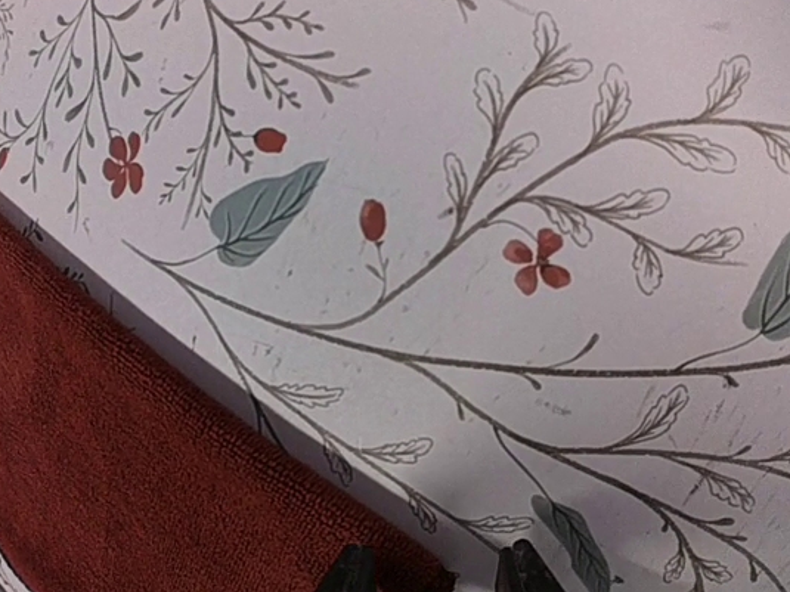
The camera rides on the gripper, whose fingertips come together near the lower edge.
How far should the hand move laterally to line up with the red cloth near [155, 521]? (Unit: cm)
Estimate: 7.9 centimeters to the left.
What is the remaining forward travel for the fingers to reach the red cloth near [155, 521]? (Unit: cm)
I'd say 2.0 centimeters.
